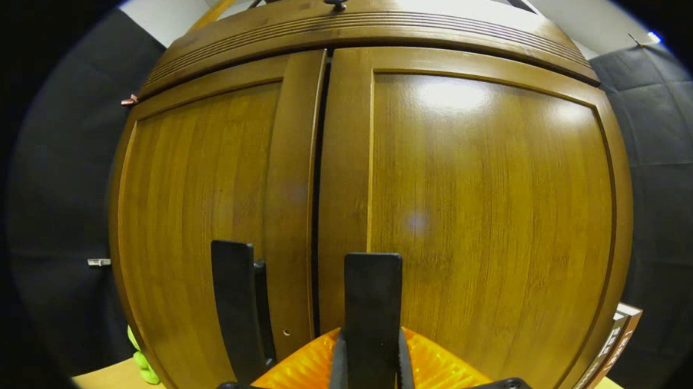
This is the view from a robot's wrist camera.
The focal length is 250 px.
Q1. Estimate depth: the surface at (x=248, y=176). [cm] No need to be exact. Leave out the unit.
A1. 17

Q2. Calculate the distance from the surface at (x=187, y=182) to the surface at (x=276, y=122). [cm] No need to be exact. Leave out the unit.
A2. 10

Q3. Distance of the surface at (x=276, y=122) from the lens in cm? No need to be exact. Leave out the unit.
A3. 18

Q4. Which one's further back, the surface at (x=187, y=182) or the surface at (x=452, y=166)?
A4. surface at (x=187, y=182)

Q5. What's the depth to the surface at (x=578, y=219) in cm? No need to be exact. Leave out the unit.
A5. 12

